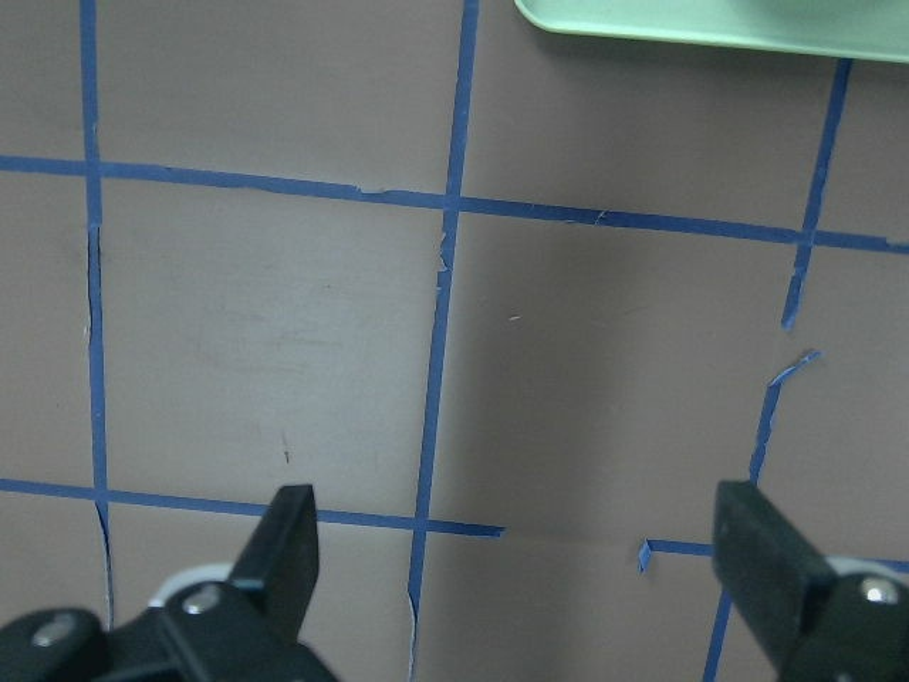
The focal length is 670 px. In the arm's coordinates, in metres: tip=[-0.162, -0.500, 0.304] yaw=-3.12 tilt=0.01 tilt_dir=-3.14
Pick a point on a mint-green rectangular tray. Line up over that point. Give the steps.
Mint-green rectangular tray: at (867, 29)
Where the gripper would land: (486, 303)
Error right in the picture ≈ 0.240 m
Error up in the picture ≈ 0.171 m
Picture right, in the arm's axes = (cos(yaw), sin(yaw)) = (cos(-3.12), sin(-3.12)) = (-1.000, -0.022)
Picture up, in the arm's axes = (-sin(yaw), cos(yaw)) = (0.022, -1.000)
Move = error right × picture right + error up × picture up = 0.240 × (-1.000, -0.022) + 0.171 × (0.022, -1.000) = (-0.236, -0.176) m
Target = tip + move = (-0.162, -0.500) + (-0.236, -0.176) = (-0.398, -0.676) m
Length of the move = √((-0.236)² + (-0.176)²) = 0.294 m
Lined up already (within 0.02 m)? 0.294 ≥ 0.02, so no
